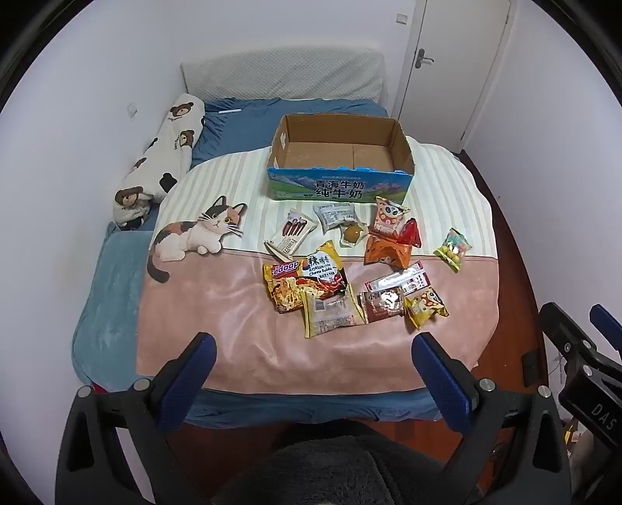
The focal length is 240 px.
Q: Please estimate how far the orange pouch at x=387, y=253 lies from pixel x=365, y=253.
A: 5.6 centimeters
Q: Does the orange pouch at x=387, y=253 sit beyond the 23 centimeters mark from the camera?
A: Yes
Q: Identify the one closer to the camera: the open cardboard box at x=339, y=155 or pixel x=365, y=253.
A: Pixel x=365, y=253
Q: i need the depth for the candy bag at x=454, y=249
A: 51.6 centimeters
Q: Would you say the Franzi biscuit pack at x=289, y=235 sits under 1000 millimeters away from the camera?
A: Yes
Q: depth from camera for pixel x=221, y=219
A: 56.8 centimeters
